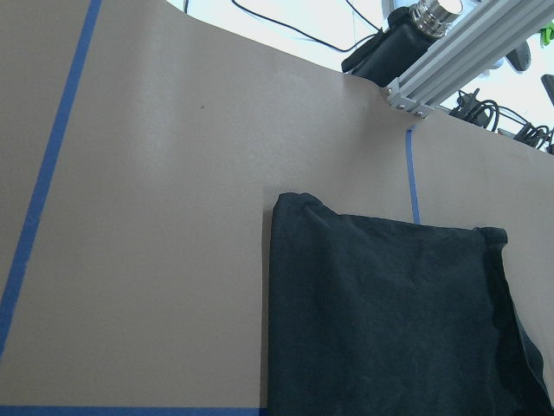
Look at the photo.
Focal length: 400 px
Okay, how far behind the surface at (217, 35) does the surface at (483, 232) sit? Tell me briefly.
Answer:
It's 0.078 meters farther away.
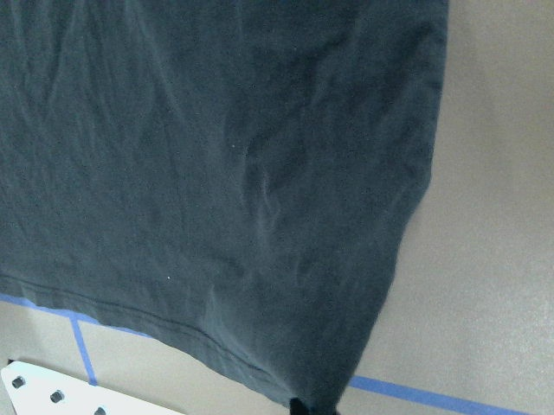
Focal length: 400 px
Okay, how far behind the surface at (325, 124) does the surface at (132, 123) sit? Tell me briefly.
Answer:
It's 0.052 meters farther away.
